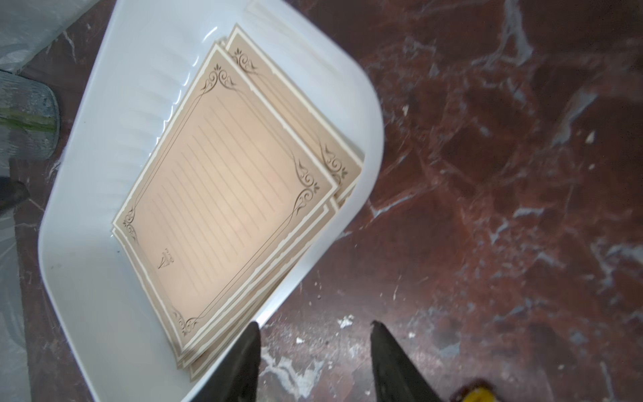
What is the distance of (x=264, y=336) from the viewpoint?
0.223 meters

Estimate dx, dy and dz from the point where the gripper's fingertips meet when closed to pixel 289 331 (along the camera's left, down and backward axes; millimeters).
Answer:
(23, 61, -114)

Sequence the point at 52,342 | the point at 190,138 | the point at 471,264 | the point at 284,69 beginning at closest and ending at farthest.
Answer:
the point at 471,264 < the point at 284,69 < the point at 190,138 < the point at 52,342

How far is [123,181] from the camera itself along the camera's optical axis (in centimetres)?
27.4

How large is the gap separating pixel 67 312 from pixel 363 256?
32.1 cm

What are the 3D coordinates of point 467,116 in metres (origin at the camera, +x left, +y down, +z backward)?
(-0.104, -0.054, -0.152)

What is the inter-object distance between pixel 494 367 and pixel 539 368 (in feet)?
0.079

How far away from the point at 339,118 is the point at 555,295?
17.7 centimetres

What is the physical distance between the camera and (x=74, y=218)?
0.863 ft

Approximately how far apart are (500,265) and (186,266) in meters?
0.290

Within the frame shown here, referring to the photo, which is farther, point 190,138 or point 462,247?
point 190,138

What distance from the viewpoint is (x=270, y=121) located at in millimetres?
206

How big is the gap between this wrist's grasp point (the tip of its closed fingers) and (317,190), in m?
0.110

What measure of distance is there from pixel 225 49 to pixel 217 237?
6.77 inches

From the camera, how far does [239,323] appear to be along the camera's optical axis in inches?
9.00

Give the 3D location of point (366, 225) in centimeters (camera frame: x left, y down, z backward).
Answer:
(-4.1, 1.8, -18.1)

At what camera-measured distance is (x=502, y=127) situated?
14.5 cm

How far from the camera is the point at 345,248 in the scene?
188mm

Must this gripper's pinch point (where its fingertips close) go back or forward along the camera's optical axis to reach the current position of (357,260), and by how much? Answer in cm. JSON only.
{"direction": "forward", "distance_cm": 8.9}

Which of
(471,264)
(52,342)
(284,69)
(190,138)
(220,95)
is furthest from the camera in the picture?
(52,342)

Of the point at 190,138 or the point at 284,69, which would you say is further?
the point at 190,138

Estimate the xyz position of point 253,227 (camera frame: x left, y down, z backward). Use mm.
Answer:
(59, 23, -218)

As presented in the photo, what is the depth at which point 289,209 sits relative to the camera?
201 mm

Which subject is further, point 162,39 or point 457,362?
point 162,39

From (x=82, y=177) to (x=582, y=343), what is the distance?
0.435m

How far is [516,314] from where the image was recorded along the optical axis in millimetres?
146

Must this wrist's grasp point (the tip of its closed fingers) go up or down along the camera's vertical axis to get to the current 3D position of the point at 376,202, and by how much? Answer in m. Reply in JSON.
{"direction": "up", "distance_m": 0.050}
